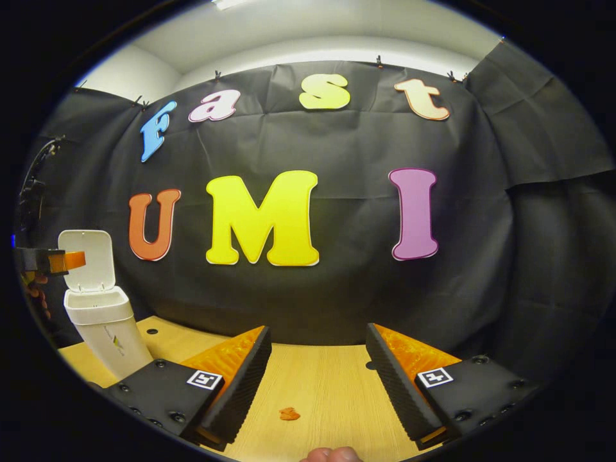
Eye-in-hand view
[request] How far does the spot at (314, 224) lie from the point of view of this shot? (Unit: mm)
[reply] About 547 millimeters from the camera.
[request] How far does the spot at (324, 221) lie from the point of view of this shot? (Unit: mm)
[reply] About 545 millimeters from the camera.
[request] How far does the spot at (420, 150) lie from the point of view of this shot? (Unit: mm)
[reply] About 547 millimeters from the camera.
